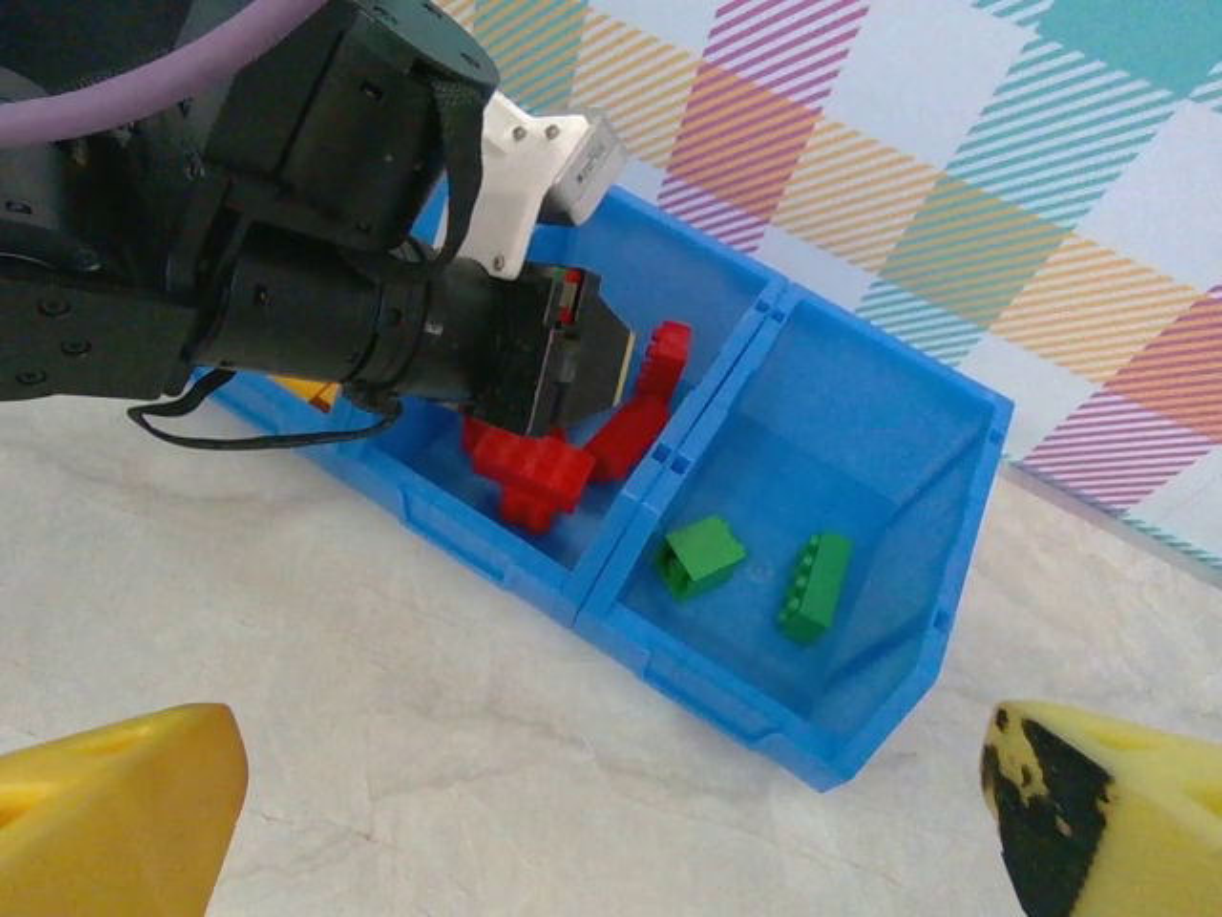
Operator: Would a 8 cm slot accommodate the small green plastic lego brick seen at (697, 558) widthwise?
Robot: yes
Operator: Measure the width of the blue bin seen at (833, 428) from the image. Answer in centimetres. Reply in plain English.
Robot: Somewhere near 15.2 cm.
Operator: How far from the camera would you say the small green plastic lego brick seen at (697, 558) is, in centimetres? Reply in plain English.
Robot: I'd say 43.1 cm.
